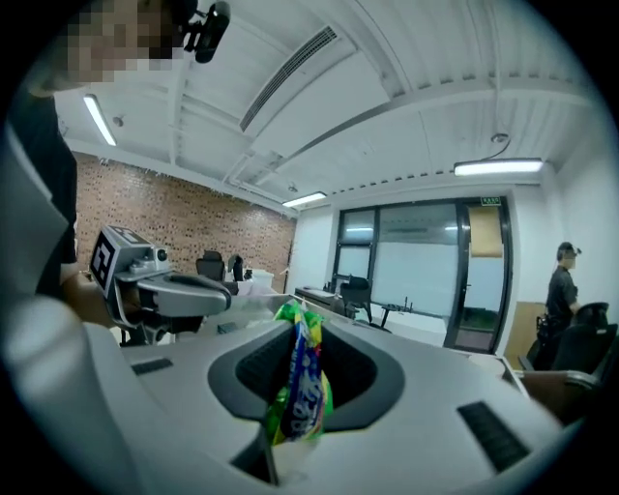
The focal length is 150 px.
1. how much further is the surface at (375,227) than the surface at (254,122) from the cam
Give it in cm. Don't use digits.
one hundred sixty centimetres
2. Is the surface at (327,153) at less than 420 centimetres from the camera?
yes
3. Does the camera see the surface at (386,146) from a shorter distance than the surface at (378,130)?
no
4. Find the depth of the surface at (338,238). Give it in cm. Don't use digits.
three hundred fifty-three centimetres
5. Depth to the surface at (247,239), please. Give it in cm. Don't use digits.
three hundred sixty-one centimetres
